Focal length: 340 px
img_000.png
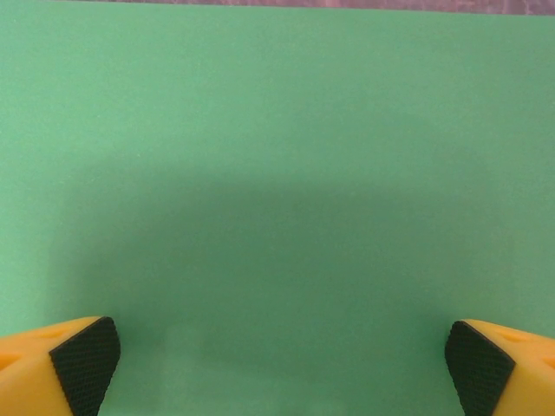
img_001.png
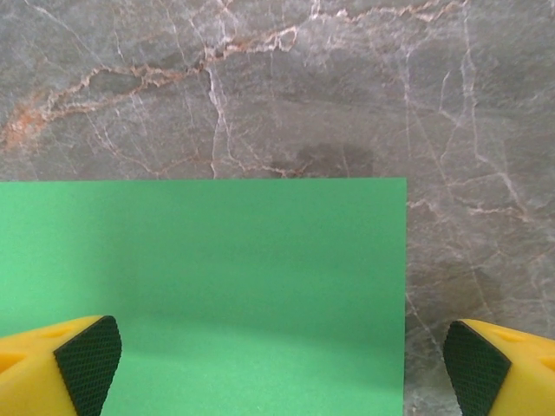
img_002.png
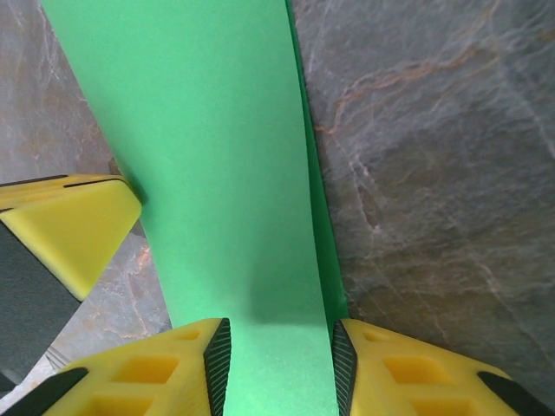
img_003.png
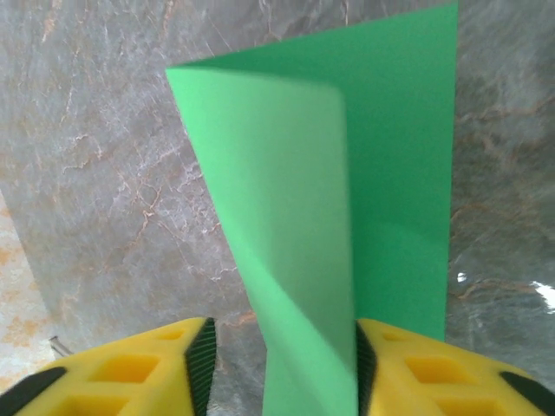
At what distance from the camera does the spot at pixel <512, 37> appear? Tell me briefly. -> 8.8 centimetres.
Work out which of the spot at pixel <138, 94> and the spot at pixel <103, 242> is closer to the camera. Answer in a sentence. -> It looks like the spot at pixel <138, 94> is nearer.
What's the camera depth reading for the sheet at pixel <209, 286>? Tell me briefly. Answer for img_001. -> Looks like 10.1 centimetres.
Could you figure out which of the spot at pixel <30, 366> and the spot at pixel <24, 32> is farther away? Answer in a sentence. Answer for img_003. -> The spot at pixel <30, 366>, it's more distant.
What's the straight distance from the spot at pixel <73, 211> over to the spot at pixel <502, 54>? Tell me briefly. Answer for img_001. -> About 13.1 centimetres apart.
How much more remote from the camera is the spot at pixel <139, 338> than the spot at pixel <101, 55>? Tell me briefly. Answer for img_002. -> About 10.6 centimetres.
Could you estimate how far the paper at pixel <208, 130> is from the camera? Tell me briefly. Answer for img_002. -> 9.3 centimetres or so.
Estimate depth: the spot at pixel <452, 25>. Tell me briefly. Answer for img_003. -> Close to 9.4 centimetres.
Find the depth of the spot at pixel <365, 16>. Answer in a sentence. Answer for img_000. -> That's 9.0 centimetres.
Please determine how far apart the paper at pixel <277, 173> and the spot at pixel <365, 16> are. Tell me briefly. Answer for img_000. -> Just about 4.8 centimetres.
